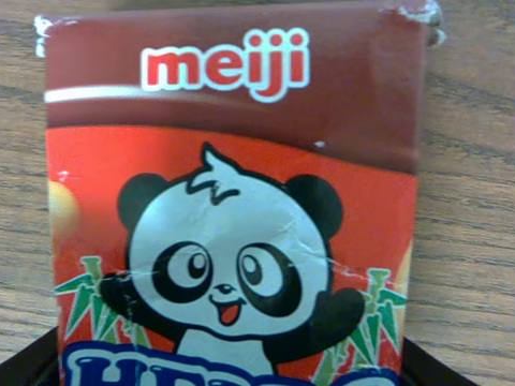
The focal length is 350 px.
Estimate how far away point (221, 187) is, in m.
0.054
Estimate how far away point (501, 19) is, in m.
0.093
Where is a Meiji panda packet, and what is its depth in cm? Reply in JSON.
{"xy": [234, 112], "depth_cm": 5.4}
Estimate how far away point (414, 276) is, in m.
0.099
